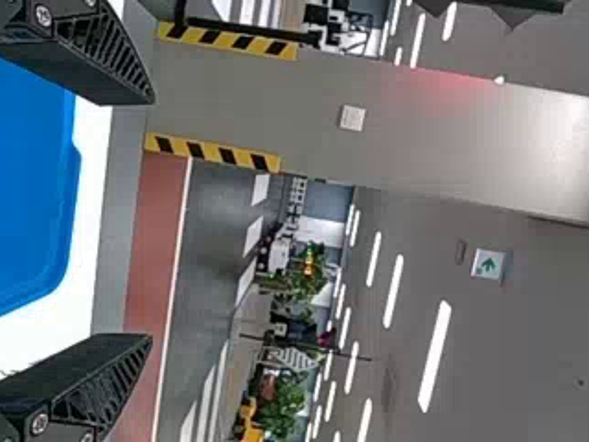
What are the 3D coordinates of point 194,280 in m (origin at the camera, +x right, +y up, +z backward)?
(-1.033, -0.619, -4.129)

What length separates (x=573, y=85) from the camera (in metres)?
2.741

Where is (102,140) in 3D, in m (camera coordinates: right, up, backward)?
(-0.239, 0.100, -0.496)

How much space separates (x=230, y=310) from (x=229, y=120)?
4870mm

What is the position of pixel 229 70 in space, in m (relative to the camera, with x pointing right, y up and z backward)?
(-0.366, 0.844, -2.235)

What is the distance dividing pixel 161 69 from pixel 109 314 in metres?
1.431

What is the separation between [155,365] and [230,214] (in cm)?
237.8

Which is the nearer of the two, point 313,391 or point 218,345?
point 218,345

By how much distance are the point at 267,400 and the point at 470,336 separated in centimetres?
825.5

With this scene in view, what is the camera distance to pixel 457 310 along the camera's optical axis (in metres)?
4.060

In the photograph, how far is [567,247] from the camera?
8.268ft

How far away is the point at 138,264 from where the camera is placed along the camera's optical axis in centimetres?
275.1

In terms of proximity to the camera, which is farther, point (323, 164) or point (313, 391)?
point (313, 391)

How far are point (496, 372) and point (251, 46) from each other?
117.46 inches

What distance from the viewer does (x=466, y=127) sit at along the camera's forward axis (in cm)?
219.0

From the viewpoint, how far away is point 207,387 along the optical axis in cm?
566.8

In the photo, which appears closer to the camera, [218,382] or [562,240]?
[562,240]

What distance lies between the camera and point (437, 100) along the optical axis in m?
2.183

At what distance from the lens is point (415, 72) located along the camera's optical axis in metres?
2.176

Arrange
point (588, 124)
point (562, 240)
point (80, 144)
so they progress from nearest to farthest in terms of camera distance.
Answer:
point (80, 144)
point (588, 124)
point (562, 240)

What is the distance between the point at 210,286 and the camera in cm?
492.2

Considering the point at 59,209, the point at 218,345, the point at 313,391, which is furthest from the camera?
the point at 313,391

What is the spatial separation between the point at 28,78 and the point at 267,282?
29.433 feet
